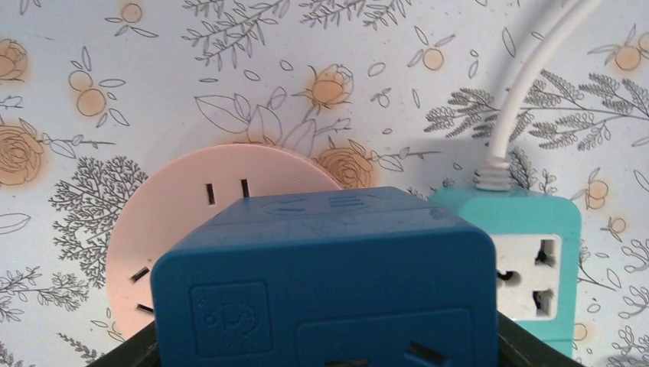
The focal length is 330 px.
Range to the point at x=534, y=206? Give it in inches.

The depth is 4.8 inches.

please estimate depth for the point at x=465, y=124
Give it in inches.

5.8 inches from the camera.

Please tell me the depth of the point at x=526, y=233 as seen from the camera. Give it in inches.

I'd say 4.8 inches.

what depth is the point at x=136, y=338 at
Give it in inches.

Depth: 2.4 inches.

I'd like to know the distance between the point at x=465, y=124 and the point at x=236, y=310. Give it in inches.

Looks like 5.1 inches.

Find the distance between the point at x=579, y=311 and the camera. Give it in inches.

It's 6.2 inches away.

